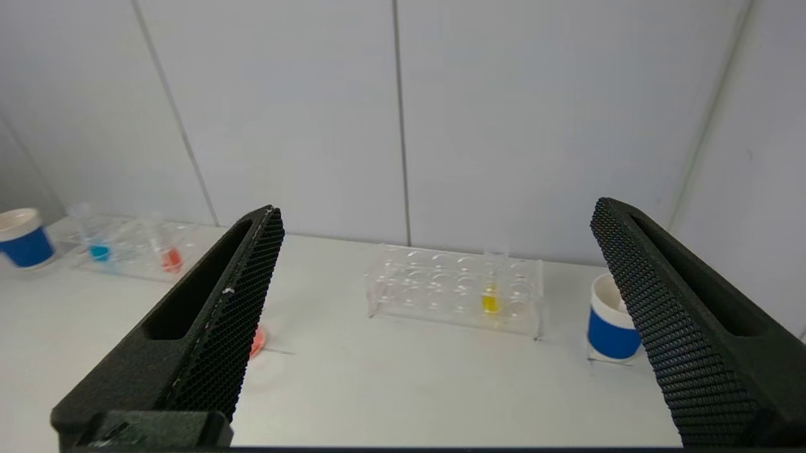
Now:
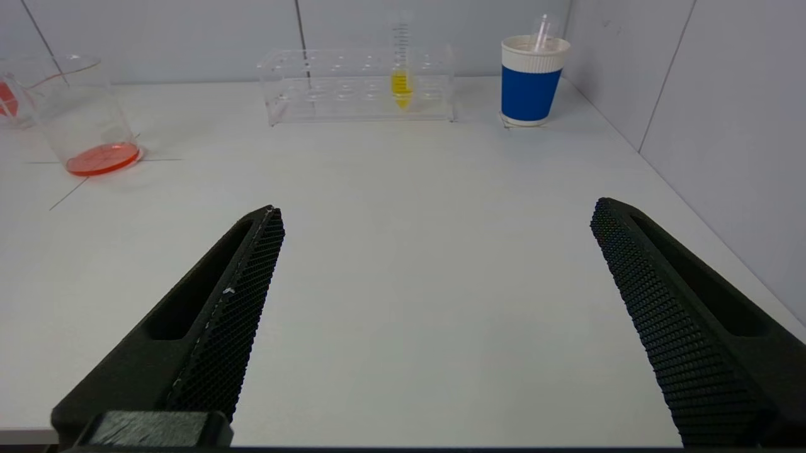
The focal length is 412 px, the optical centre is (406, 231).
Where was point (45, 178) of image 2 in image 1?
hidden
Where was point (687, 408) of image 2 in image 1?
on the gripper
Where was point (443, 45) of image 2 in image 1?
[537, 235]
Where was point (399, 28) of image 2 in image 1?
[495, 222]
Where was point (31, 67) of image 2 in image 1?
hidden
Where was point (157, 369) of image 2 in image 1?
on the gripper
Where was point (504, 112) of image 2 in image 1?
[590, 341]
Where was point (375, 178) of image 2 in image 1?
[455, 421]
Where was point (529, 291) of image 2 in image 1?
out of view
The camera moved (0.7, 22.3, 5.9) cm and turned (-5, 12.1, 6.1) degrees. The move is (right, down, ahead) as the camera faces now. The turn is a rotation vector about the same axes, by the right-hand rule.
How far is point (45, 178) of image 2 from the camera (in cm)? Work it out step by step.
In image 1: hidden, so can't triangulate
Depth ≈ 43.3 cm
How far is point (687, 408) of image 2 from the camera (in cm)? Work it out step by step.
In image 1: it moves with the camera, so can't triangulate
Depth ≈ 8.1 cm
